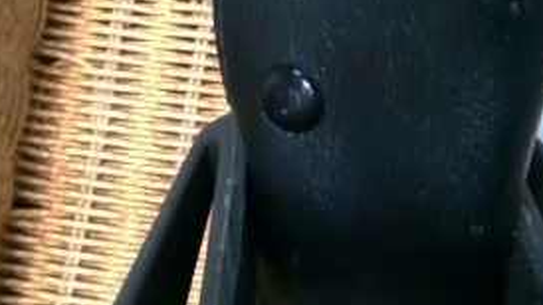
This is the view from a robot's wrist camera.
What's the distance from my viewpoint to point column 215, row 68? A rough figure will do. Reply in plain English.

The depth is 242 millimetres.

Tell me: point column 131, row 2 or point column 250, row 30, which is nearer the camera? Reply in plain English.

Point column 250, row 30 is closest.

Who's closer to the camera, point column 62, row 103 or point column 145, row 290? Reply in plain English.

That's point column 145, row 290.

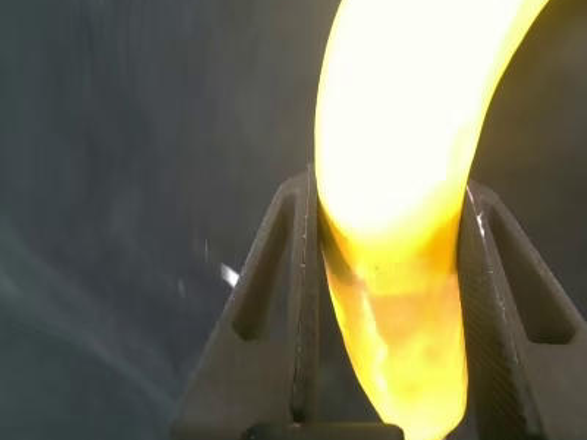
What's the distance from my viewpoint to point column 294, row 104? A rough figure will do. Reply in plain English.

The depth is 156 millimetres.

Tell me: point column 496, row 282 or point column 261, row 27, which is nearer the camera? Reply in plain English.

Point column 496, row 282 is closest.

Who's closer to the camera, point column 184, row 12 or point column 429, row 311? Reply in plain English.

That's point column 429, row 311.

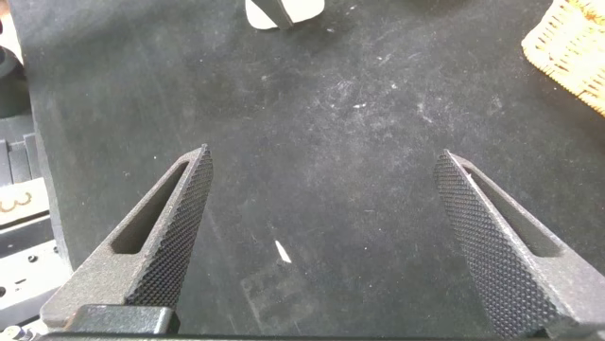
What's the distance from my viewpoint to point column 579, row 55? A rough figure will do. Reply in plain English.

The depth is 233 millimetres.

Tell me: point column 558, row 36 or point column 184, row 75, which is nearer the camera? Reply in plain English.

Point column 558, row 36 is closest.

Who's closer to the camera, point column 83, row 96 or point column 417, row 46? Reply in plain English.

That's point column 417, row 46.

